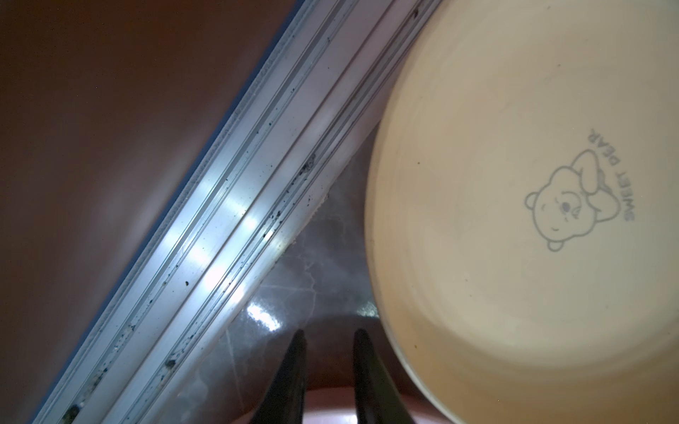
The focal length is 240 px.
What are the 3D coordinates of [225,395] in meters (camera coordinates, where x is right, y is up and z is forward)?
(-0.056, -0.093, 0.126)

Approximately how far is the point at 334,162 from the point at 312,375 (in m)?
0.103

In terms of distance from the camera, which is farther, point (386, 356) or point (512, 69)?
point (386, 356)

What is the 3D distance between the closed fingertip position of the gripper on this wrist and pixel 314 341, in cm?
3.0

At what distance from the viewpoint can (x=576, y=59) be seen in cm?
9.7

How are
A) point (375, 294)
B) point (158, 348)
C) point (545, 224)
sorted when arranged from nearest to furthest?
point (375, 294), point (545, 224), point (158, 348)

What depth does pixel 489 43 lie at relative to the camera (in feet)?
0.299

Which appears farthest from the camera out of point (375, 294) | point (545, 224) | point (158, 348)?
point (158, 348)

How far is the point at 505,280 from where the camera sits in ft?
0.369

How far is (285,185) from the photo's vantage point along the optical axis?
11.5 cm

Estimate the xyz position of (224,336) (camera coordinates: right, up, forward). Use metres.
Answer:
(-0.055, -0.061, 0.122)

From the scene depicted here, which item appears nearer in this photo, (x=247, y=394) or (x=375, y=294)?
(x=375, y=294)

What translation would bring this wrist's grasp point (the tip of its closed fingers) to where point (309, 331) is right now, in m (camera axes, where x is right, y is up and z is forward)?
(-0.010, -0.007, 0.026)

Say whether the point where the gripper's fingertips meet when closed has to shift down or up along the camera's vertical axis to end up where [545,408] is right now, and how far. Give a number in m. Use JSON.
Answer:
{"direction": "down", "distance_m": 0.036}

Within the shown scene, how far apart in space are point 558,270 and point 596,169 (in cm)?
4.5

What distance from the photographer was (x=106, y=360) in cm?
13.4

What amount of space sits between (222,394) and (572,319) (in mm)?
180

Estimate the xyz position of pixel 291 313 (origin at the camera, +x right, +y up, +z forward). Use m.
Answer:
(-0.020, -0.049, 0.119)

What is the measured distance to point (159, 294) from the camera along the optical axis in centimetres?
12.8

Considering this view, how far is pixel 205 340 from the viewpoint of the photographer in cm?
12.5

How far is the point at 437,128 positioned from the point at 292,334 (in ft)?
0.371

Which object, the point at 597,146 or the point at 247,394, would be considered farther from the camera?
the point at 247,394

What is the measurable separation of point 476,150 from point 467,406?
102 millimetres

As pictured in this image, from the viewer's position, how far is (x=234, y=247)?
12.0 centimetres

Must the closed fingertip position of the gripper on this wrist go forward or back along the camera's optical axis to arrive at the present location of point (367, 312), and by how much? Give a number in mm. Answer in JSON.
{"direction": "forward", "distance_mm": 25}

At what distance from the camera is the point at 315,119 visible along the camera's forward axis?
112 mm

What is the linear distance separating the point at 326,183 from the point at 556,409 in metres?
0.146
